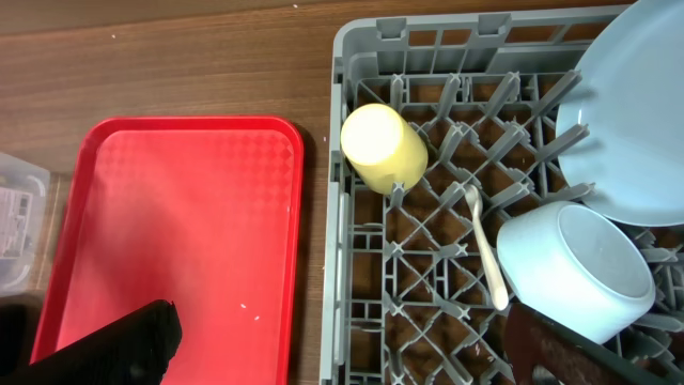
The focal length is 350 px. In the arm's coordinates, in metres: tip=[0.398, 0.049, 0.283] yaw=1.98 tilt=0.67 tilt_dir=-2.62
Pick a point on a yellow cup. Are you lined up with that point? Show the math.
Yellow cup: at (383, 145)
Spot straight below the gripper: (365, 287)
Gap right in the picture: about 0.019 m
Gap up in the picture: about 0.122 m
Picture right, in the arm's axes = (cos(yaw), sin(yaw)) = (cos(1.98), sin(1.98)) = (-0.398, 0.917)
Picture up, in the arm's axes = (-sin(yaw), cos(yaw)) = (-0.917, -0.398)
Move = gap right * picture right + gap up * picture up = 0.019 * (-0.398, 0.917) + 0.122 * (-0.917, -0.398) = (-0.119, -0.031) m
Goal = tip + move = (0.398, 0.049) + (-0.119, -0.031) = (0.279, 0.018) m
Length of the move = sqrt((-0.119)^2 + (-0.031)^2) = 0.123 m
Lined up (within 0.02 m)? 0.123 >= 0.02, so no
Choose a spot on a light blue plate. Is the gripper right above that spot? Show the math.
Light blue plate: at (625, 99)
Spot straight below the gripper: (365, 287)
Gap right in the picture: about 0.236 m
Gap up in the picture: about 0.164 m
Picture right, in the arm's axes = (cos(yaw), sin(yaw)) = (cos(1.98), sin(1.98)) = (-0.398, 0.917)
Picture up, in the arm's axes = (-sin(yaw), cos(yaw)) = (-0.917, -0.398)
Move = gap right * picture right + gap up * picture up = 0.236 * (-0.398, 0.917) + 0.164 * (-0.917, -0.398) = (-0.244, 0.151) m
Goal = tip + move = (0.398, 0.049) + (-0.244, 0.151) = (0.154, 0.200) m
Length of the move = sqrt((-0.244)^2 + 0.151^2) = 0.287 m
Lined up (within 0.02 m)? 0.287 >= 0.02, so no
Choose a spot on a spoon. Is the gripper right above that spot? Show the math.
Spoon: at (493, 273)
Spot straight below the gripper: (365, 287)
Gap right in the picture: about 0.104 m
Gap up in the picture: about 0.014 m
Picture right, in the arm's axes = (cos(yaw), sin(yaw)) = (cos(1.98), sin(1.98)) = (-0.398, 0.917)
Picture up, in the arm's axes = (-sin(yaw), cos(yaw)) = (-0.917, -0.398)
Move = gap right * picture right + gap up * picture up = 0.104 * (-0.398, 0.917) + 0.014 * (-0.917, -0.398) = (-0.054, 0.090) m
Goal = tip + move = (0.398, 0.049) + (-0.054, 0.090) = (0.344, 0.139) m
Length of the move = sqrt((-0.054)^2 + 0.090^2) = 0.105 m
Lined up (within 0.02 m)? 0.105 >= 0.02, so no
